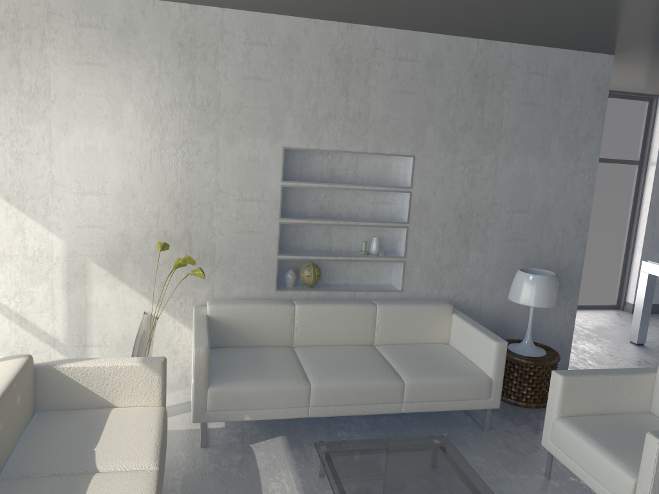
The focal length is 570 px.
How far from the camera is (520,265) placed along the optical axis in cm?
437

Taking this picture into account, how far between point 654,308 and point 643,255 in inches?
27.5

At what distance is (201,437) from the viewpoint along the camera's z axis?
317 cm

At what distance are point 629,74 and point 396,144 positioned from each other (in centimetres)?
261

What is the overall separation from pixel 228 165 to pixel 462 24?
1.72 m

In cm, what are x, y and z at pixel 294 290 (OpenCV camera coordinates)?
(-24, 30, 398)

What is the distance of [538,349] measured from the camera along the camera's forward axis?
408 cm

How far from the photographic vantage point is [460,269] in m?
4.25

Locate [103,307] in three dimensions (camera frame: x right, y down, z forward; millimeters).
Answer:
(-1467, 396, 3713)

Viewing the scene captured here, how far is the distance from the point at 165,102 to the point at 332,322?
1.78 metres

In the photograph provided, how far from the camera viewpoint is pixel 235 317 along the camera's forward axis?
368 cm

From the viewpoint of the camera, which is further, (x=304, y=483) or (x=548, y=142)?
(x=548, y=142)

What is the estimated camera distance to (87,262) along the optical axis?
364 cm

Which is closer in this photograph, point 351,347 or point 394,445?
point 394,445

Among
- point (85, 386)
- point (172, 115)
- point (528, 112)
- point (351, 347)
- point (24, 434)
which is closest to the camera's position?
point (24, 434)

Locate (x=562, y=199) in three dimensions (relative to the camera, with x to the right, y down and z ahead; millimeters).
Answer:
(1770, -365, 4342)

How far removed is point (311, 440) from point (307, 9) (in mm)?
2564

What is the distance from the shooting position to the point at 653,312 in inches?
266

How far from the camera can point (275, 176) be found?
12.5 ft

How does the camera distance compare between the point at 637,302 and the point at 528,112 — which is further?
the point at 637,302

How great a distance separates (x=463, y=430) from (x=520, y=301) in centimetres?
98

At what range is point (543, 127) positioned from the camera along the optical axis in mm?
4196

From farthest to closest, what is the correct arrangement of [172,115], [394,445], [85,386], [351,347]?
[351,347] > [172,115] > [394,445] > [85,386]
